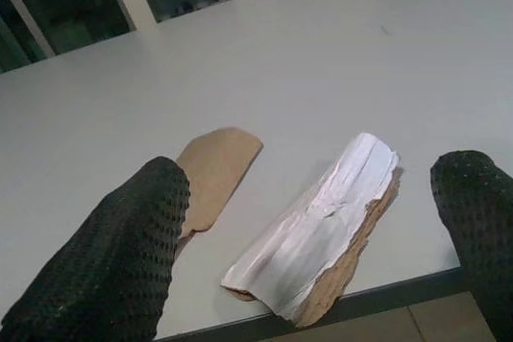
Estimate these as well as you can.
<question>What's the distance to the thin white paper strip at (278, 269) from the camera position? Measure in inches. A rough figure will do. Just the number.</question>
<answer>6</answer>
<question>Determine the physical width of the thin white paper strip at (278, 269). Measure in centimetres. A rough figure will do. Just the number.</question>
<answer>3</answer>
